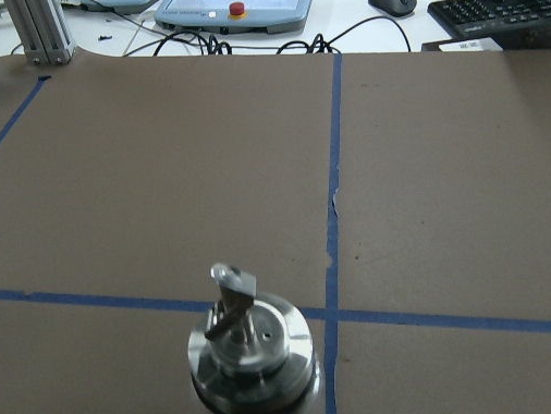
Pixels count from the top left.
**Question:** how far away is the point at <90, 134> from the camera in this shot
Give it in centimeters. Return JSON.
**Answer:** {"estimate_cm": 57.9}

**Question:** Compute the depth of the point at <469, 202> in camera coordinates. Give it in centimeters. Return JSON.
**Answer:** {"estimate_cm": 47.8}

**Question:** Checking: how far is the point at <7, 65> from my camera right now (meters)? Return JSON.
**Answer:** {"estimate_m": 0.697}

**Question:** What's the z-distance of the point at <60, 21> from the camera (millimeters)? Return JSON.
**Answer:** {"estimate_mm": 647}

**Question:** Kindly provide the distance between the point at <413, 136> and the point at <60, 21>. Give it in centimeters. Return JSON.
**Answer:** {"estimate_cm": 47.7}

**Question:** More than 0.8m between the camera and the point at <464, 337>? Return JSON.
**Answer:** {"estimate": false}

